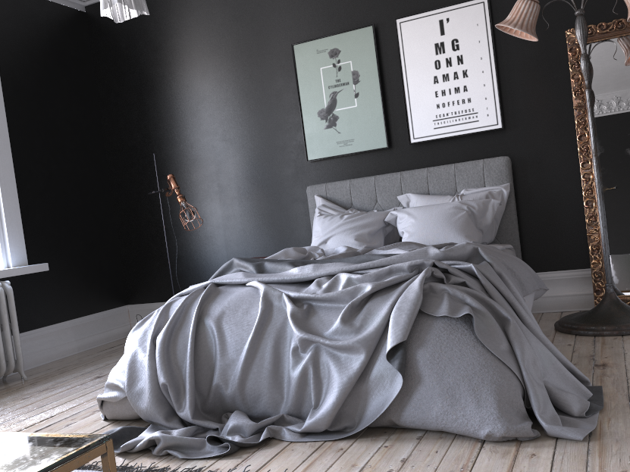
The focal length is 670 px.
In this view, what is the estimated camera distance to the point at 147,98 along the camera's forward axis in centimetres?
688

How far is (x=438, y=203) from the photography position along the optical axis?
5416mm

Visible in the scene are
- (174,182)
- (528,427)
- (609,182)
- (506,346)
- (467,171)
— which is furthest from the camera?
(174,182)

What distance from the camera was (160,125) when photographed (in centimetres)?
684

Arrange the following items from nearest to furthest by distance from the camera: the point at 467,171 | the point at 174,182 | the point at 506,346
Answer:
the point at 506,346
the point at 467,171
the point at 174,182

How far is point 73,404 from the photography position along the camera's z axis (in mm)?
4345

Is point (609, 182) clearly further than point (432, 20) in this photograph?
No

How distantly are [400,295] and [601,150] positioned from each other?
2.83 meters

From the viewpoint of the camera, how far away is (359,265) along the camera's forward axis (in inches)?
140

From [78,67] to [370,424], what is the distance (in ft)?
17.5

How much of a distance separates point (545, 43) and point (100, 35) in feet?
14.6

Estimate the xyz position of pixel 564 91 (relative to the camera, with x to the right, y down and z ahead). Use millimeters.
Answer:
(1953, -1133, 5339)

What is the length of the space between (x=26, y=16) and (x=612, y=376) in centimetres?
584

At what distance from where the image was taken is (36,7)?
646 centimetres

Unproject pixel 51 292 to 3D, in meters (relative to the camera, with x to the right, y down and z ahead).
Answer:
(-2.47, 0.53, 6.23)

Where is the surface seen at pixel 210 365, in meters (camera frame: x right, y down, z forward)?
(-0.54, 0.67, 3.46)

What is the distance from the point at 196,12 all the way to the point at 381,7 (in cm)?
188

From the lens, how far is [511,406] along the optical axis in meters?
2.79

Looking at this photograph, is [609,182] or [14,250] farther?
[14,250]

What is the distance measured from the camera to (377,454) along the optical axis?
109 inches

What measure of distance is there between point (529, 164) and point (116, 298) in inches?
170

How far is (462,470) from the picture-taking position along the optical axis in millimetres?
2511

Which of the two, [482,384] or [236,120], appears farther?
[236,120]
